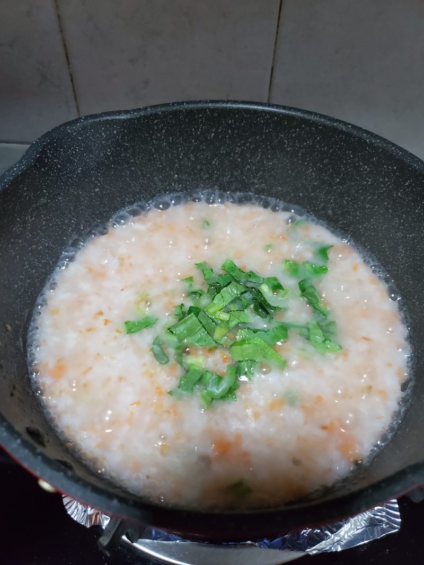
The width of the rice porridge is 180 mm.
